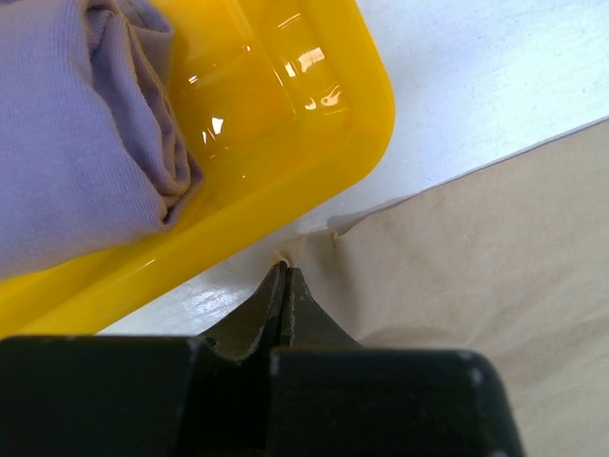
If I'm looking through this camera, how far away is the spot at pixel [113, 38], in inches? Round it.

Looks like 4 inches.

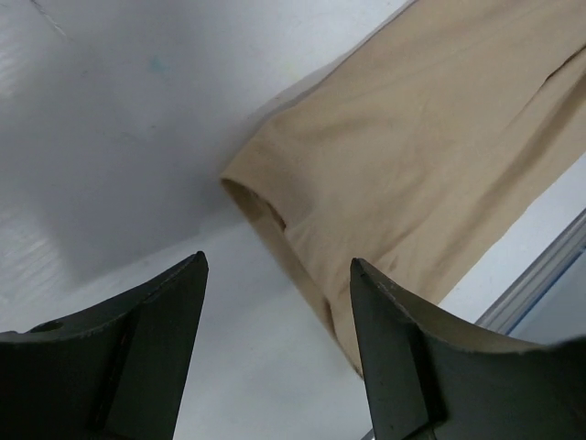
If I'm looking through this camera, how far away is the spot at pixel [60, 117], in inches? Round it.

Looks like 5 inches.

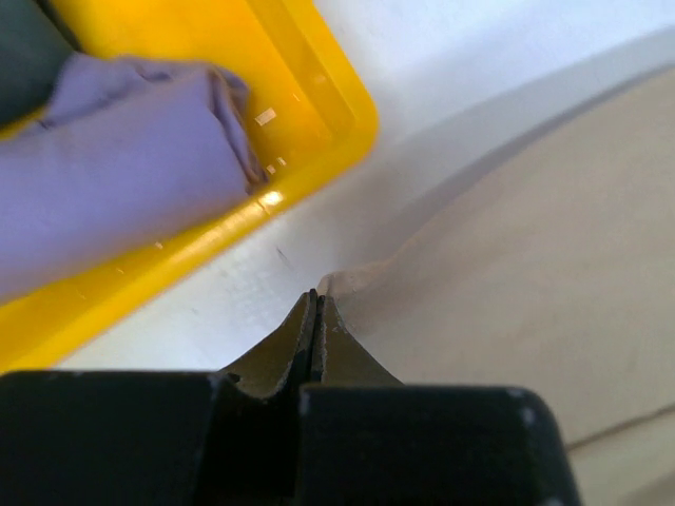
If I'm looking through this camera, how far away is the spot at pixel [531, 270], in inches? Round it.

Looks like 9 inches.

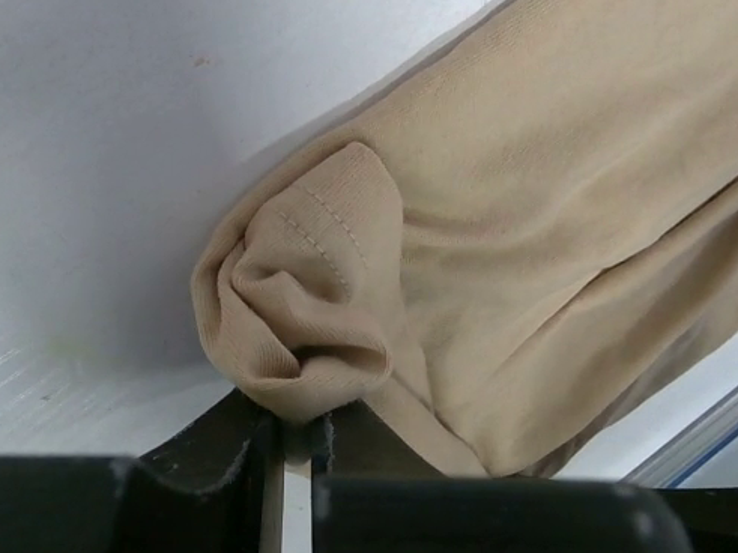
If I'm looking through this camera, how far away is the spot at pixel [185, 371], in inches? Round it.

Looks like 5 inches.

